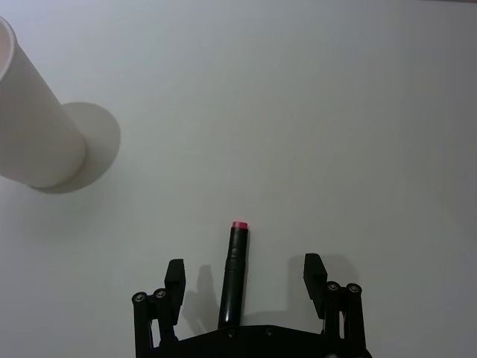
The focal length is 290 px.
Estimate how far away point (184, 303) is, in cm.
21.7
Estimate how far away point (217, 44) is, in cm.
31.0
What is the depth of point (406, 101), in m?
0.28
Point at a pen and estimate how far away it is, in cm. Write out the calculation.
Position in the image: (232, 272)
Edges: (224, 274), (246, 277)
Size in the image = √((246 − 224)² + (277 − 274)²) = 22 px
Real size ≈ 1.6 cm
Depth = focal length × real size ÷ size in the image = 290 × 1.6 ÷ 22 = 21.1 cm
